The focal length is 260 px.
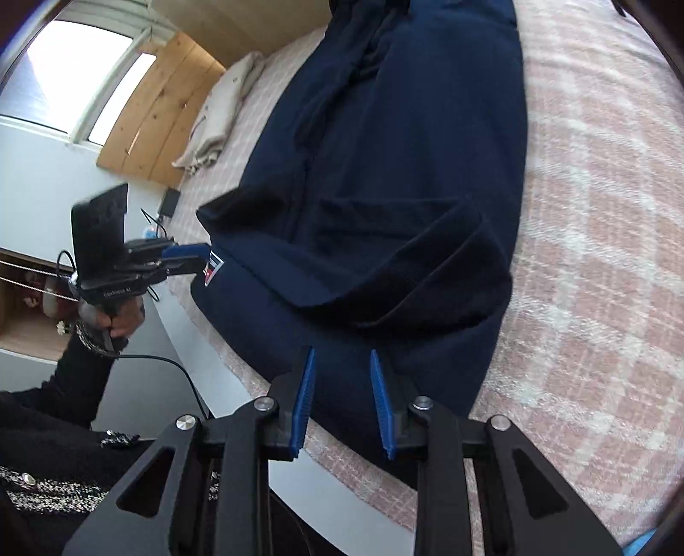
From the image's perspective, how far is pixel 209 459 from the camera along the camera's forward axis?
6.2cm

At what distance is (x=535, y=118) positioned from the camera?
131 millimetres

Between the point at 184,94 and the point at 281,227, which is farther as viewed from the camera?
the point at 184,94

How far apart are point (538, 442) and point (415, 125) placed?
22.1cm

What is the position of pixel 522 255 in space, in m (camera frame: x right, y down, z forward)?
(0.107, -0.017, 0.133)

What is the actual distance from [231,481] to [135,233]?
75.9 cm

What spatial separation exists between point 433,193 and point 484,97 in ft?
0.301

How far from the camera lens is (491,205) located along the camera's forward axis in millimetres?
132

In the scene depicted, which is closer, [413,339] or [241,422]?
[241,422]

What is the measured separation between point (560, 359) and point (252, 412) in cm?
15.0

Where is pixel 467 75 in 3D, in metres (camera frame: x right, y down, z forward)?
(0.094, -0.162, 0.140)

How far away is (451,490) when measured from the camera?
0.042m

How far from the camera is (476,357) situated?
120 mm

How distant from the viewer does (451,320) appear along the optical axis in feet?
0.426

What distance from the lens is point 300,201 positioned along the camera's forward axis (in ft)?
0.767

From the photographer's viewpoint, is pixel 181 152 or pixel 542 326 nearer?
pixel 542 326

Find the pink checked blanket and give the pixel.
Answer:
(599, 214)

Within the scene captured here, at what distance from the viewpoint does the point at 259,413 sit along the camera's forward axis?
0.229 ft
